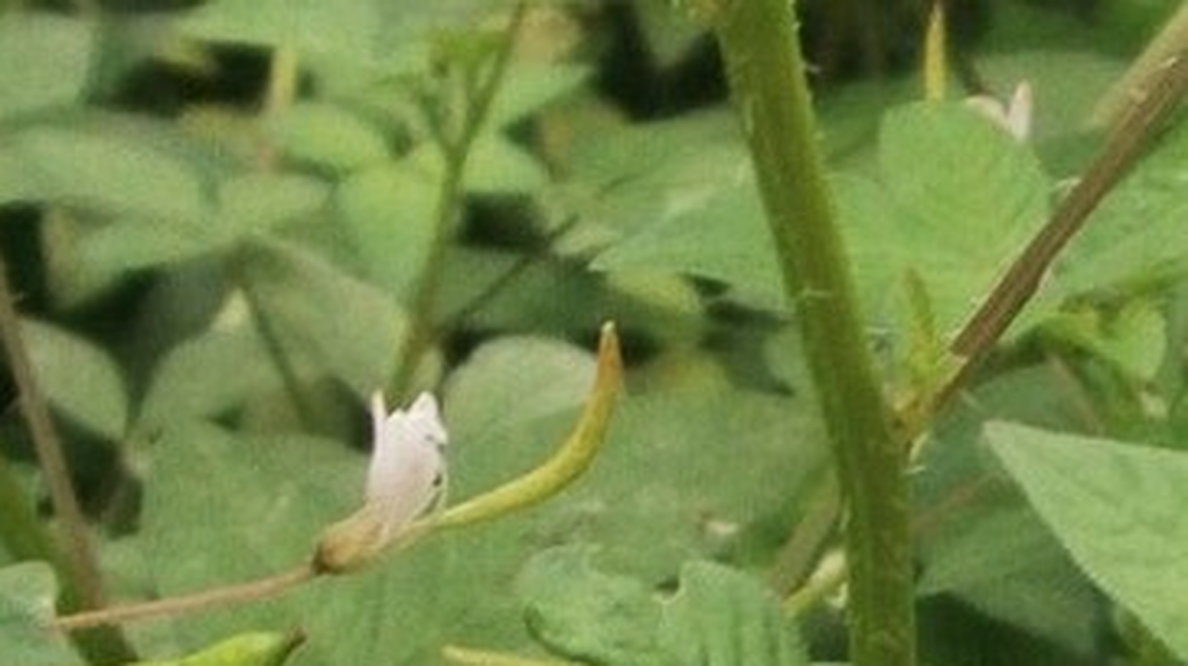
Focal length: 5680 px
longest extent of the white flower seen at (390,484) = 0.6 inches
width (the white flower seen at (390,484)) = 0.2 inches
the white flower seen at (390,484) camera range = 17.2 inches
